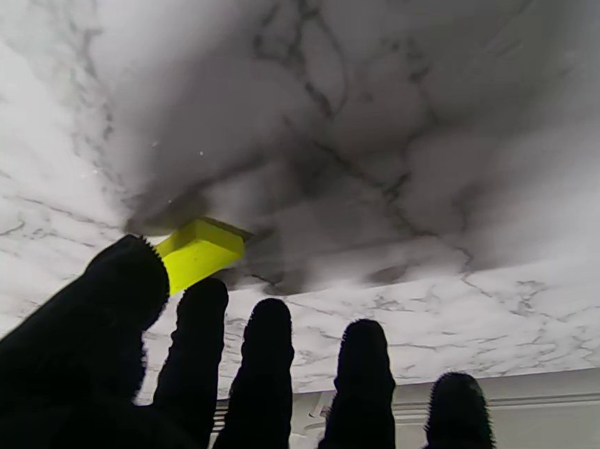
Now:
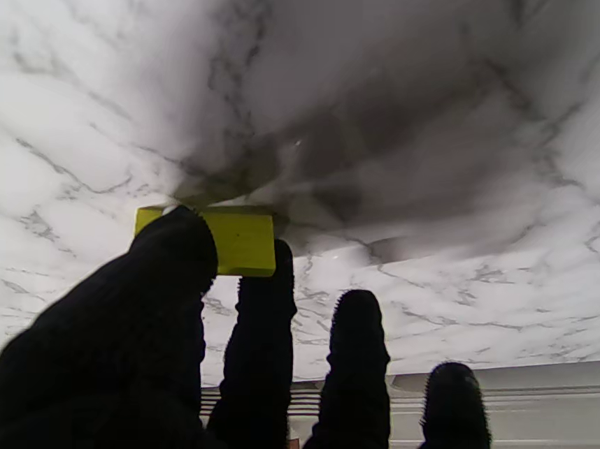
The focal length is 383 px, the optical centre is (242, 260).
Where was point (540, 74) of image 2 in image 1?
[362, 152]
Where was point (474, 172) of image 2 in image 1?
[338, 223]
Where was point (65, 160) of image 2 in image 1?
out of view
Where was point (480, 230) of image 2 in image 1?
[363, 268]
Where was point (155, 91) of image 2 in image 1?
[27, 157]
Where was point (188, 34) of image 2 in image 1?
[45, 116]
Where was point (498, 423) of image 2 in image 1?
hidden
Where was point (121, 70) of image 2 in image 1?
out of view
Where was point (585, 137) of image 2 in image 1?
[422, 198]
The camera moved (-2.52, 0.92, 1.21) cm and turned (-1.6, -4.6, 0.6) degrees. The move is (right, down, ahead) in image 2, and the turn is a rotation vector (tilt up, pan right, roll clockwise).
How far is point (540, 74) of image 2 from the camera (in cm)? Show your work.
Same point in image 1: (362, 152)
Lens distortion: small
Without the rotation = (362, 152) rotated by (1.6, 4.6, -0.6) degrees = (397, 136)
Shift in x = 397 - 540 = -143 px
Pixels from centre = 397 - 242 = 155 px
Depth = (focal length * move right - pixels from centre * move ahead) / shift = (383 * (-2.52) - 155 * 1.21) / (-143) = (-965.16 - 187.55) / (-143) = -1152.71 / (-143) = 8.1 cm
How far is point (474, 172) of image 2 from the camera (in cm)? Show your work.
Same point in image 1: (338, 223)
Lens distortion: small
Without the rotation = (338, 223) rotated by (1.6, 4.6, -0.6) degrees = (371, 210)
Shift in x = 371 - 474 = -103 px
Pixels from centre = 371 - 242 = 129 px
Depth = (focal length * move right - pixels from centre * move ahead) / shift = (383 * (-2.52) - 129 * 1.21) / (-103) = (-965.16 - 156.09) / (-103) = -1121.25 / (-103) = 10.9 cm
